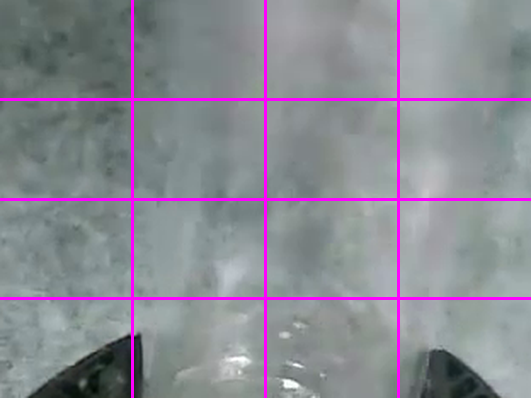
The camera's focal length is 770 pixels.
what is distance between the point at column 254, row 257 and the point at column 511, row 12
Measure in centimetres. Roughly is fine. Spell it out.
six centimetres
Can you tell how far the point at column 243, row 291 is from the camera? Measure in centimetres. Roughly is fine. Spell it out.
fourteen centimetres
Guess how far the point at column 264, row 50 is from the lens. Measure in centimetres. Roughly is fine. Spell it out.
thirteen centimetres
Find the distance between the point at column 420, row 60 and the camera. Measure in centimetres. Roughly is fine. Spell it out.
fourteen centimetres
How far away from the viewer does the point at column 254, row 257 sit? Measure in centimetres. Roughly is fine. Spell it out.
fourteen centimetres
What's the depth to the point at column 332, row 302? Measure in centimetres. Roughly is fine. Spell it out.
fifteen centimetres
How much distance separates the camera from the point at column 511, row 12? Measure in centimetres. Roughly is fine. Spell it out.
fourteen centimetres
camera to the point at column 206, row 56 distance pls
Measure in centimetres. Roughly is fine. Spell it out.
thirteen centimetres
